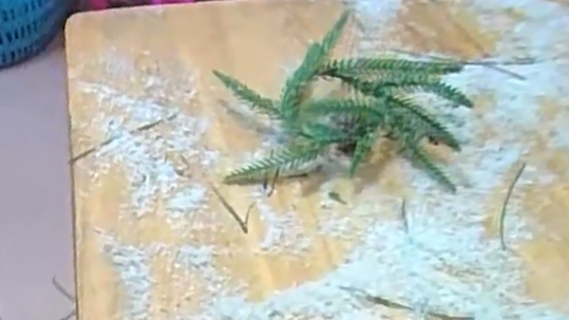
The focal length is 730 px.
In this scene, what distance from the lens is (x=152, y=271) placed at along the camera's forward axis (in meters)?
0.333

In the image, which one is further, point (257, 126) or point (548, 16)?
point (548, 16)

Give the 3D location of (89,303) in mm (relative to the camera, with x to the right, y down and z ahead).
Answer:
(-89, 65, 327)

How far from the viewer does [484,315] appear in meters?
0.319

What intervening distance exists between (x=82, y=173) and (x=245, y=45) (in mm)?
164

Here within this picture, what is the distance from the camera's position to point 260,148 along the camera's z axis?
1.332 feet

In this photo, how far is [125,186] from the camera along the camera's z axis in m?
0.379

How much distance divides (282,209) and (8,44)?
1603mm

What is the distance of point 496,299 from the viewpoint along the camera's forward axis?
0.327 meters

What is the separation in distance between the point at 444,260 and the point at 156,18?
27.7 centimetres

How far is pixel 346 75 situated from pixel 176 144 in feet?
0.351

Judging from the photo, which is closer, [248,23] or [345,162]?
[345,162]

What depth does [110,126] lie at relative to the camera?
0.417m

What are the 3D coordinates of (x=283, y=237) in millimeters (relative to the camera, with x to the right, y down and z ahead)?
(-1, 38, 354)

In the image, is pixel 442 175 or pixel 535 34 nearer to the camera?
pixel 442 175

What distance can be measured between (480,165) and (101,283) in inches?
8.31

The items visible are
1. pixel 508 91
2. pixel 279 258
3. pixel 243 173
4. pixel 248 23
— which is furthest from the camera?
pixel 248 23

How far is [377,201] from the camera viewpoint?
1.234 ft

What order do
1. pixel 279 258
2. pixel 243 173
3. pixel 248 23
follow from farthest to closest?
pixel 248 23 > pixel 243 173 > pixel 279 258

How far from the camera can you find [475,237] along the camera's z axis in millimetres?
356

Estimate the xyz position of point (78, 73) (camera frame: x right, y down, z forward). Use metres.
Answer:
(-0.130, -0.055, 0.461)

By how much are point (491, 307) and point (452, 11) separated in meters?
0.283

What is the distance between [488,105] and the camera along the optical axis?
0.448m
